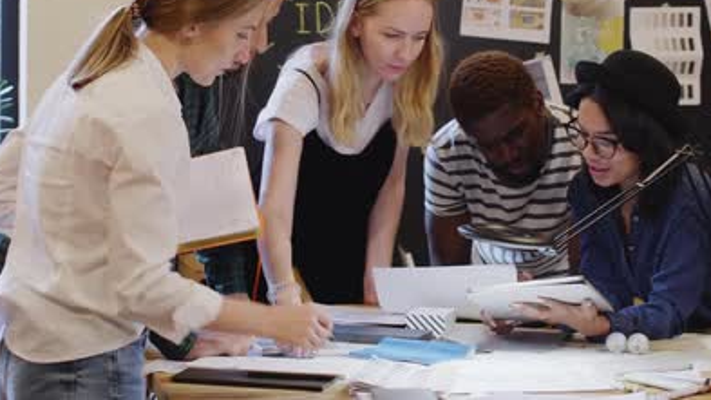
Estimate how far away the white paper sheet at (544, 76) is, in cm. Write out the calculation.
Edges: (535, 55), (563, 106)
Actual size ~ 17.7 cm
Size in the image = sqrt((563 - 535)**2 + (106 - 55)**2) = 58 px
Focal length ~ 1470 px
Distance from the camera = focal length * actual size / size in the image = 1470 * 17.7 / 58 = 448.6 cm
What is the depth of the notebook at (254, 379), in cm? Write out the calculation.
Edges: (175, 373), (333, 383)
Actual size ~ 27.9 cm
Size in the image = sqrt((333 - 175)**2 + (383 - 373)**2) = 158 px
Distance from the camera = focal length * actual size / size in the image = 1470 * 27.9 / 158 = 259.6 cm
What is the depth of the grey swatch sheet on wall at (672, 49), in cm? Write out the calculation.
Edges: (682, 6), (682, 106)
Actual size ~ 31.1 cm
Size in the image = 106 - 6 = 100 px
Distance from the camera = focal length * actual size / size in the image = 1470 * 31.1 / 100 = 457.2 cm
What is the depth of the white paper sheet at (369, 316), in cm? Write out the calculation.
Edges: (329, 315), (403, 316)
Actual size ~ 15.9 cm
Size in the image = sqrt((403 - 329)**2 + (316 - 315)**2) = 74 px
Distance from the camera = focal length * actual size / size in the image = 1470 * 15.9 / 74 = 315.9 cm
